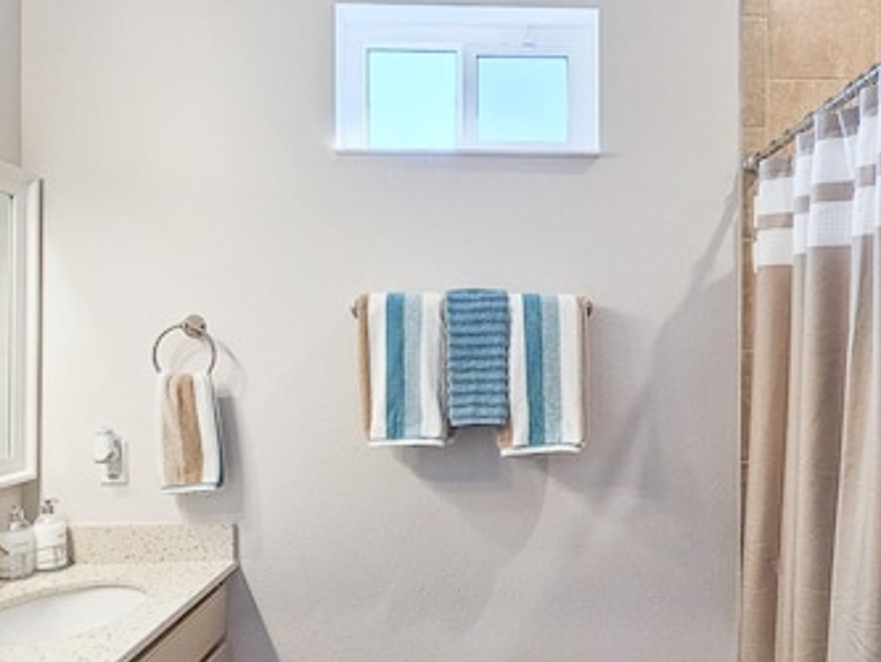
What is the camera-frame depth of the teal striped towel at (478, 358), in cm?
164.0
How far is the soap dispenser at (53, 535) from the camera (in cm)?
164.6
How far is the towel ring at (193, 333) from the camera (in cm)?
171.6
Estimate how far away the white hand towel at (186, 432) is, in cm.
163.3
